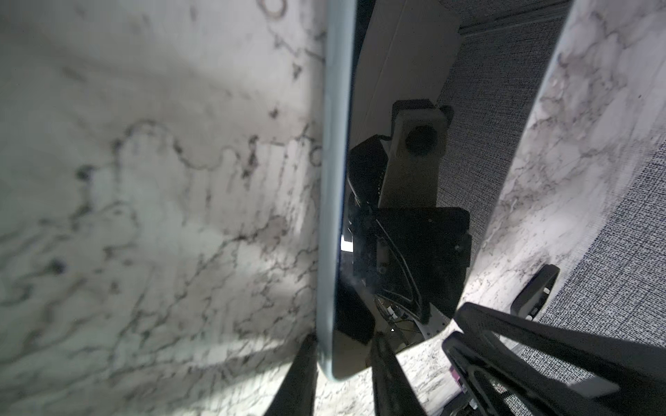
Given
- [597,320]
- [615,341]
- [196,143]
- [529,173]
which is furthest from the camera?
[597,320]

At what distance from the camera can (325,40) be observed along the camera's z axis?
5.2 cm

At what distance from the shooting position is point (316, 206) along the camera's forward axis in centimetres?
6.9

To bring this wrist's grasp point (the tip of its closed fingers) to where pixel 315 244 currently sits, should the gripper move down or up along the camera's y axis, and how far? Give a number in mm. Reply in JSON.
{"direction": "up", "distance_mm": 41}

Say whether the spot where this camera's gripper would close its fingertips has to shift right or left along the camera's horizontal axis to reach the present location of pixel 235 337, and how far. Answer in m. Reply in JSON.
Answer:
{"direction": "left", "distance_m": 0.033}

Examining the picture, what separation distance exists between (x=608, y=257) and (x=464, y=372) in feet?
2.049

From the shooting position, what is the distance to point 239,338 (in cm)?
7.5

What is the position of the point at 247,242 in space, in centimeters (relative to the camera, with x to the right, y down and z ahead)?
(-2.5, 0.7, 6.2)

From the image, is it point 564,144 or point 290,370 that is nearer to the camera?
point 290,370

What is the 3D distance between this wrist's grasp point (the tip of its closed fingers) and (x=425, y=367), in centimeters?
14.4

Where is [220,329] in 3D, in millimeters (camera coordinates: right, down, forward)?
(-36, 33, 69)

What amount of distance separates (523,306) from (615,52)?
0.250 meters

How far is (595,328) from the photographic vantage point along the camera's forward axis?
49.3 cm

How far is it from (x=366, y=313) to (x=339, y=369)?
2.3 cm

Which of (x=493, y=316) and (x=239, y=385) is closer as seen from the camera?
(x=239, y=385)

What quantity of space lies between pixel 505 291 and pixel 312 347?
23.5cm

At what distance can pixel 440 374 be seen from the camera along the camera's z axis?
0.771 ft

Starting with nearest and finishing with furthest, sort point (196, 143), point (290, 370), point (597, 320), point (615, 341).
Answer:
point (196, 143) < point (290, 370) < point (615, 341) < point (597, 320)

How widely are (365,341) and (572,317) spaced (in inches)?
27.04

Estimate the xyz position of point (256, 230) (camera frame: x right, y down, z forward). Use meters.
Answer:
(-0.023, 0.004, 0.062)

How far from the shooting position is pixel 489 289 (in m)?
0.203

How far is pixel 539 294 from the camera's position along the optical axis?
0.308 metres

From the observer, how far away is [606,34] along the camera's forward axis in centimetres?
12.3

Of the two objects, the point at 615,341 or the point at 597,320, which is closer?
the point at 615,341

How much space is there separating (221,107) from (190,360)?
0.219 feet

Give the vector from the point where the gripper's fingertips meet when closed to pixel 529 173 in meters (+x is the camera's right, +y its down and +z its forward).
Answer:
(0.117, -0.074, 0.050)

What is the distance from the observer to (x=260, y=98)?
0.164 ft
